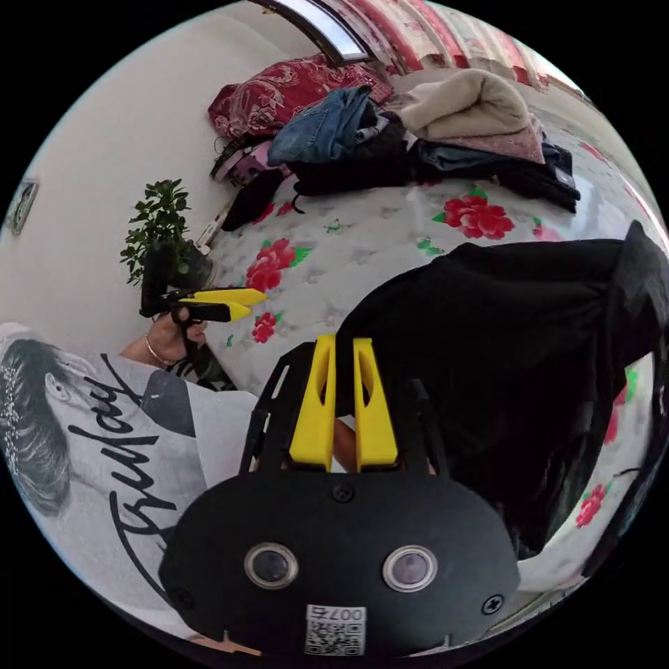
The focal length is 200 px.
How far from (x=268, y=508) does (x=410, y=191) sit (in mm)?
534

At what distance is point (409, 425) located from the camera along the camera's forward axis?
0.07m

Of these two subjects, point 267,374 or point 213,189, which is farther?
point 213,189

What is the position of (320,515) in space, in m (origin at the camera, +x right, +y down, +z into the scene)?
(-0.004, 0.045, 0.039)

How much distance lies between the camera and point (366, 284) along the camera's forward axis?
0.33 metres

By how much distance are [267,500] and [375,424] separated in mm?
45

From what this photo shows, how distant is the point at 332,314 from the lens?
348 millimetres

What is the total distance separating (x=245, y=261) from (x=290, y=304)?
0.30m

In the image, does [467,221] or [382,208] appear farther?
[382,208]

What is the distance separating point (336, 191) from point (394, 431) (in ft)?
1.99

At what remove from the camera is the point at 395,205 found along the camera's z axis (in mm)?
360

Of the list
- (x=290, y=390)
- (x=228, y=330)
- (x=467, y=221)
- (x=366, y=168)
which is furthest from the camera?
(x=228, y=330)

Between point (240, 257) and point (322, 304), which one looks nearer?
point (322, 304)

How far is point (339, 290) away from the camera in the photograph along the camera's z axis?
1.164 feet

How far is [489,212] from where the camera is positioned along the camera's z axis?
0.845 feet

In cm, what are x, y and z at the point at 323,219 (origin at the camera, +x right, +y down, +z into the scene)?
(-3.5, -31.1, 44.4)

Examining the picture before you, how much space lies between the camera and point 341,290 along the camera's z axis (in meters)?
0.35

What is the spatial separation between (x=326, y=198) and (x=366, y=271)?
12.55 inches

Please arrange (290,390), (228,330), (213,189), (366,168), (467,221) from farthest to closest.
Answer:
(213,189) > (228,330) > (366,168) > (467,221) > (290,390)

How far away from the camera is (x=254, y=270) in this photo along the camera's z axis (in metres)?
0.52

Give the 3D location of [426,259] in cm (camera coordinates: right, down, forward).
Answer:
(15.1, -13.9, 29.6)

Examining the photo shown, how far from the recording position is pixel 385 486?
0.147 ft

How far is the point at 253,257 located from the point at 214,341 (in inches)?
11.04
